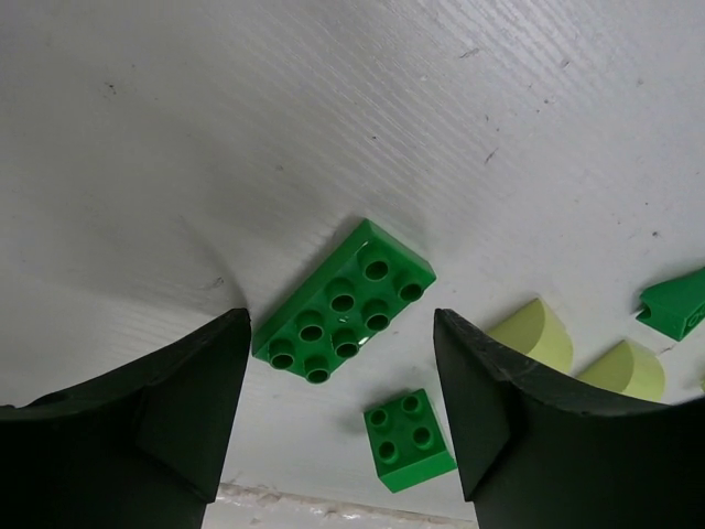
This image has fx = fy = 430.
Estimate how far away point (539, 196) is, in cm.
14.3
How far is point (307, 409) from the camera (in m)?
0.192
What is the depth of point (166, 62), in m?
0.100
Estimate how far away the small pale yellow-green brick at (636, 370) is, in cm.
21.2
